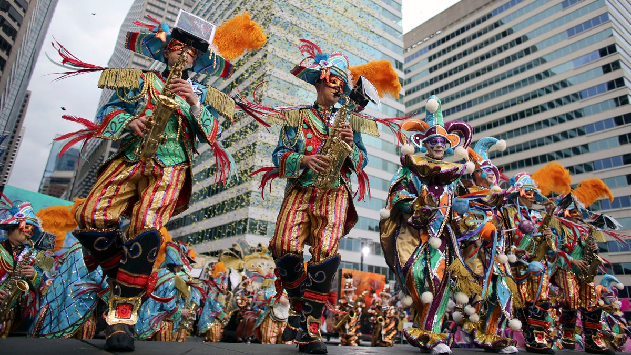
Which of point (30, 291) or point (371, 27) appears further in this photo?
point (371, 27)

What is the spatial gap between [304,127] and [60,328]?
13.9ft

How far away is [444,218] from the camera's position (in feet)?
14.1

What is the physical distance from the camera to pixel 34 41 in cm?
2756

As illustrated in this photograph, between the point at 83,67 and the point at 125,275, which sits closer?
the point at 125,275

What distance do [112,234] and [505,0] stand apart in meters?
58.4

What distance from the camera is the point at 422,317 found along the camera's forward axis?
4.07 meters

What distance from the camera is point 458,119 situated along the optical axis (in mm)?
51625

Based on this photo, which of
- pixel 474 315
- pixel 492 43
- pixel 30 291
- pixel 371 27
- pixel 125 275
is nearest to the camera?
pixel 125 275

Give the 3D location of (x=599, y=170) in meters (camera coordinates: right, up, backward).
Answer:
(25.31, 0.66, -35.72)

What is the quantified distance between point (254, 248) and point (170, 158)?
49.6 feet

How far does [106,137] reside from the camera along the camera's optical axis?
3006mm

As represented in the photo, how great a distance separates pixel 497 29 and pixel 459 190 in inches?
2087

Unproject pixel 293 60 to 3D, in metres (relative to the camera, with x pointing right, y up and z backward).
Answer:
(-1.67, 8.77, -30.00)

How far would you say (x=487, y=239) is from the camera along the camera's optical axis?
491cm

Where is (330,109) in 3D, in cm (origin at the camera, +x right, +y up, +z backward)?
(15, 69, -405)

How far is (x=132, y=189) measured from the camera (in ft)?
9.78

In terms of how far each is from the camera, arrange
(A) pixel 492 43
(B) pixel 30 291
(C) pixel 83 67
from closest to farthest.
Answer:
(C) pixel 83 67 < (B) pixel 30 291 < (A) pixel 492 43

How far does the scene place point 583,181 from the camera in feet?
27.5

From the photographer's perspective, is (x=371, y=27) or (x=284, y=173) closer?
(x=284, y=173)

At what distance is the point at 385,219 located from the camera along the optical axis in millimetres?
4531

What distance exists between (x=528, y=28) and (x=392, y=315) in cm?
4621

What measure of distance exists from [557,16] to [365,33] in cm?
2254
